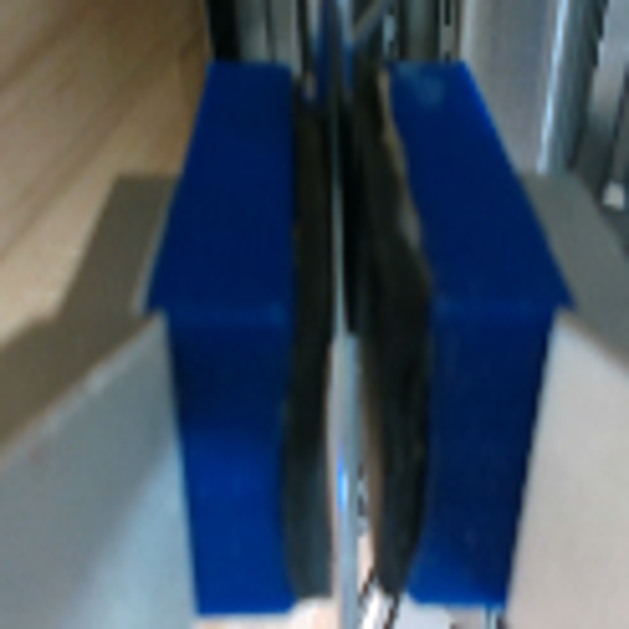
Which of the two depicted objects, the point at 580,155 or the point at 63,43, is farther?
the point at 580,155

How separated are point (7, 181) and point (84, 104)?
0.083ft

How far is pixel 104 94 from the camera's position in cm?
15.7

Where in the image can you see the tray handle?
(340, 299)

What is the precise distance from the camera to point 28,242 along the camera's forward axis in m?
0.14

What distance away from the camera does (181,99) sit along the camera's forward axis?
0.19 metres

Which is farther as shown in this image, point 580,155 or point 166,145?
point 580,155

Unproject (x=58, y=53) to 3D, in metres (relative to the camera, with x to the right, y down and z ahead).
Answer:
(-0.057, -0.044, 0.142)

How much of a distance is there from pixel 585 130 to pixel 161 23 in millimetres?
165

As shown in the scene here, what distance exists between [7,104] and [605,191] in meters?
0.21

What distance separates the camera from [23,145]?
0.14 metres

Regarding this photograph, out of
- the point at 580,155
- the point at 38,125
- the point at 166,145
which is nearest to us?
the point at 38,125

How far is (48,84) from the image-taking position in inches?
5.54

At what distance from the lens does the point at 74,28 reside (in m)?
0.14

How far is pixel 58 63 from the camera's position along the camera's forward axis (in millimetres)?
142

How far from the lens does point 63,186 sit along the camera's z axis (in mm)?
150

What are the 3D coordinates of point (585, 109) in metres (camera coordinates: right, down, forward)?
(0.105, -0.059, 0.247)
